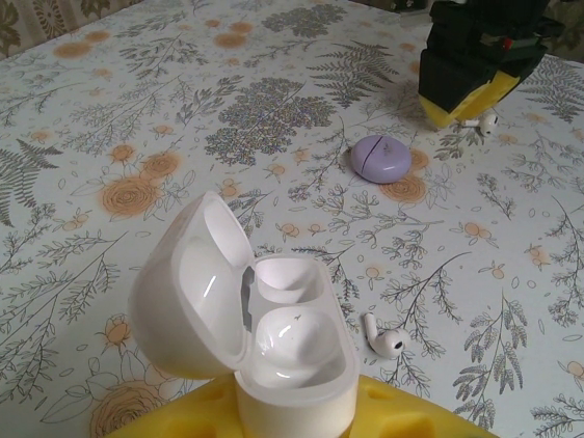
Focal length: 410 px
The flat round purple disc at (381, 158) and the white charging case at (295, 363) differ in depth, and the closer of them is the white charging case.
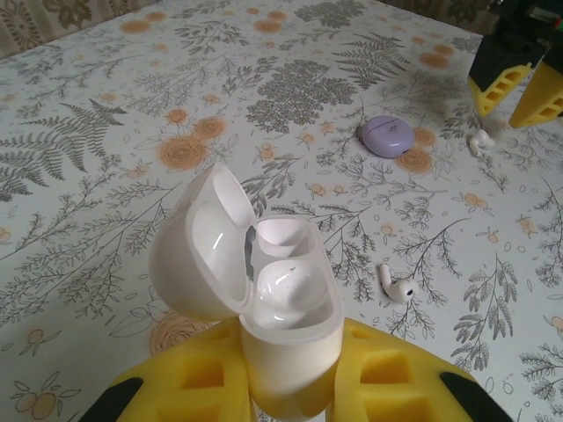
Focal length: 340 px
The purple disc at (390, 137) and the charging case at (282, 308) differ in depth, and the closer of them is the charging case.
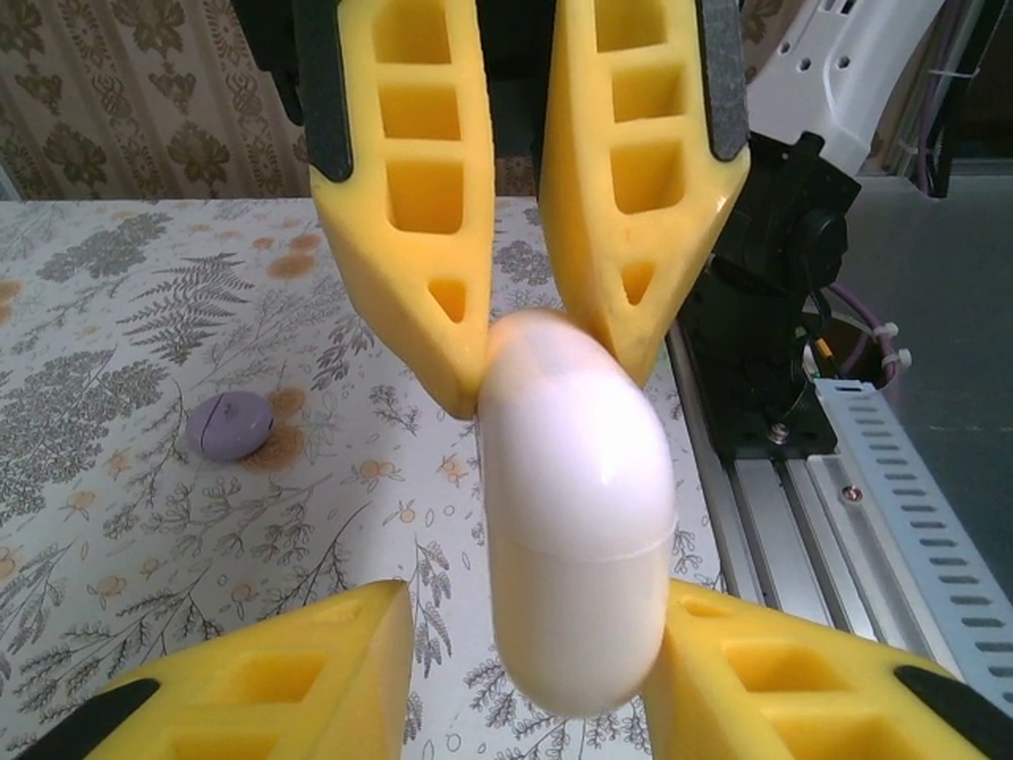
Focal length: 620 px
The charging case at (570, 507) and the flat round purple disc at (231, 423) differ in depth, and the closer of them is the charging case.
